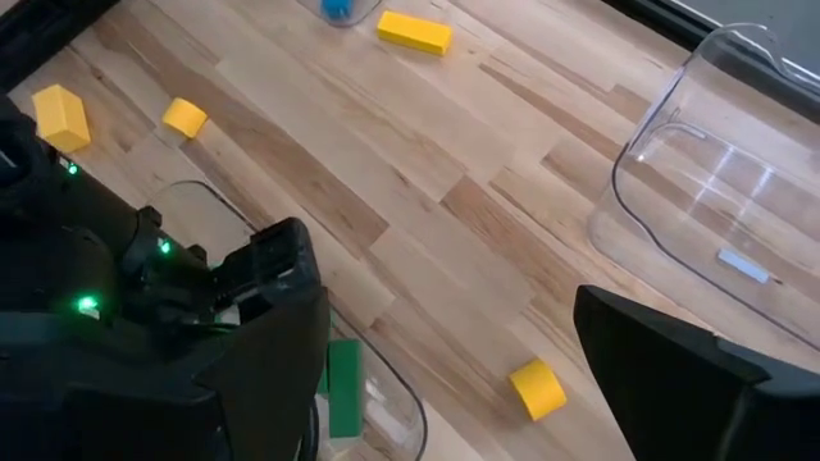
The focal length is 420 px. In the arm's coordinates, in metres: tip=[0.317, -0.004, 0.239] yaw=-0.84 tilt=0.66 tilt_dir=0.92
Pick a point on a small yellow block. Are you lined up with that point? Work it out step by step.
Small yellow block: at (540, 388)
Where the gripper would land if it went straight down: (476, 339)
Offset right in the image ~ 0.047 m
Offset up in the image ~ -0.038 m
Image right, in the arm's axes = (cos(yaw), sin(yaw)) = (cos(-0.84), sin(-0.84)) = (0.667, -0.745)
Image up, in the arm's axes = (-sin(yaw), cos(yaw)) = (0.745, 0.667)
Move = offset right * image right + offset up * image up = 0.047 * (0.667, -0.745) + (-0.038) * (0.745, 0.667) = (0.003, -0.060) m
New position = tip + move = (0.317, -0.004) + (0.003, -0.060) = (0.320, -0.064) m
Length of the move = sqrt(0.003**2 + (-0.060)**2) = 0.060 m
Lined up (within 0.02 m)? 0.060 >= 0.02, so no
